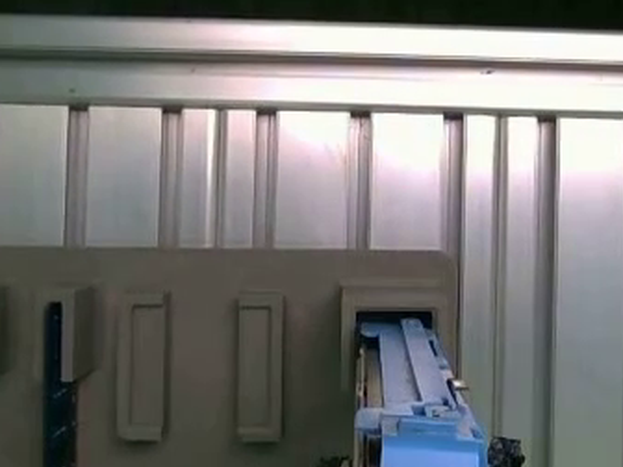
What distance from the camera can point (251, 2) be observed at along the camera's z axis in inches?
43.59

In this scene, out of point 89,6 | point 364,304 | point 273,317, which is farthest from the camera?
point 89,6

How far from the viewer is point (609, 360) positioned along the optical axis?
30.7cm

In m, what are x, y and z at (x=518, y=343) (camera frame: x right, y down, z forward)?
(0.088, 0.047, 0.309)

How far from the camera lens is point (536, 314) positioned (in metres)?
0.31

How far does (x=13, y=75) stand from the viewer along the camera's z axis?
314 millimetres

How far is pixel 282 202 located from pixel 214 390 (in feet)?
0.27

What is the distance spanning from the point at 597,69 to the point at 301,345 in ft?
0.56

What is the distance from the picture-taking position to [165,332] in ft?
0.99

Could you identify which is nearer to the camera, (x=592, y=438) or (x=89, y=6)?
(x=592, y=438)

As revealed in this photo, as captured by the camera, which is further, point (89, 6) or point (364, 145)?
point (89, 6)

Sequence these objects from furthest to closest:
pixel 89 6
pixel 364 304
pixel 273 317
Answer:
pixel 89 6, pixel 273 317, pixel 364 304

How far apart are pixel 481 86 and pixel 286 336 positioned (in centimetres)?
13.2

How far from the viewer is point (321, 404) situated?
0.30m

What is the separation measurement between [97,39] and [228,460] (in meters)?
0.18

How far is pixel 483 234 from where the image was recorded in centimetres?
30.7

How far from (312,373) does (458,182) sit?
100 mm

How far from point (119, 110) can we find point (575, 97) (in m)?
0.19

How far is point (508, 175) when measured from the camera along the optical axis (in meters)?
0.30

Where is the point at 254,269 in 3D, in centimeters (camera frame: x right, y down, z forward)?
(-2.2, 1.4, 30.3)

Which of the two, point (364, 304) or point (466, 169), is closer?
point (364, 304)

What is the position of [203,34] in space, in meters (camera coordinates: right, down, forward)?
(-0.045, -0.084, 0.308)

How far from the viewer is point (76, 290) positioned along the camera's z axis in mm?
292
